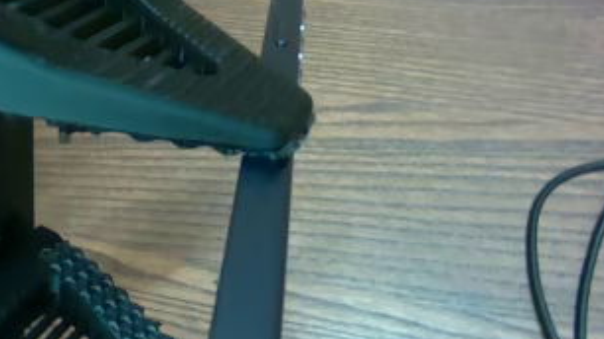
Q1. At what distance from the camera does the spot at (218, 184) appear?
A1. The camera is 36.9 cm from the spot at (218, 184).

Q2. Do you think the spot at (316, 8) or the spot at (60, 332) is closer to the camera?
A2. The spot at (60, 332) is nearer the lens.

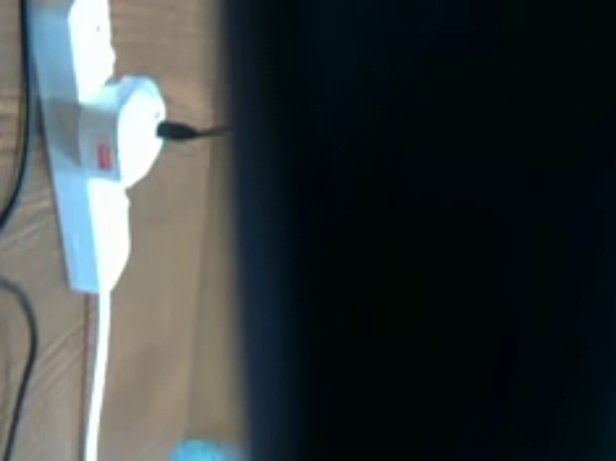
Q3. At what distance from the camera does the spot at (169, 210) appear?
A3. The camera is 83.0 cm from the spot at (169, 210).

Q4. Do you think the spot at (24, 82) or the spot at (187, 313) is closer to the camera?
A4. The spot at (24, 82) is nearer the lens.

